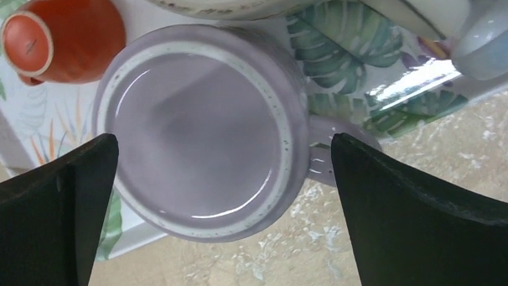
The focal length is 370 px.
jaw tip to the leaf-print tray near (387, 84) distance (inches)	4.6
side shift to align with the lilac mug near (199, 107) (inches; positive means right)	-0.4
lateral move to align with the orange mug near (62, 34) (inches; positive means right)	-3.6
fingers to the lilac mug near (199, 107) forward along the tool axis (inches)	0.5
